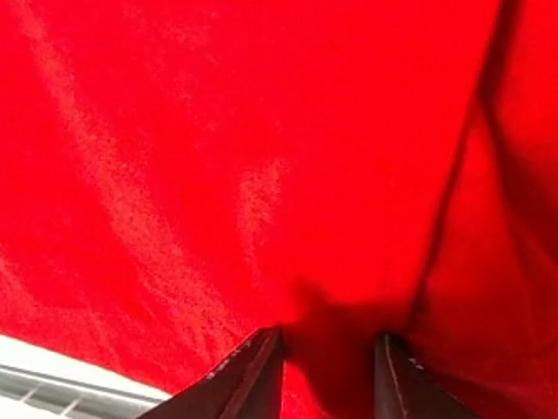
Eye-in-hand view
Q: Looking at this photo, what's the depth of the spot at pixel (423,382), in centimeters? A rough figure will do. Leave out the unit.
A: 11
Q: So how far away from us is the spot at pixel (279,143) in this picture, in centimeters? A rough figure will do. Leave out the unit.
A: 12
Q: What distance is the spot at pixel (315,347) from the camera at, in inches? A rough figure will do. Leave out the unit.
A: 6
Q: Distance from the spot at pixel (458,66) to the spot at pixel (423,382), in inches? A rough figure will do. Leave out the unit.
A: 2
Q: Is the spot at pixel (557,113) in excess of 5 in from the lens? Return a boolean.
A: false
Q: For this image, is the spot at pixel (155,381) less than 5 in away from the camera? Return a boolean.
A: false
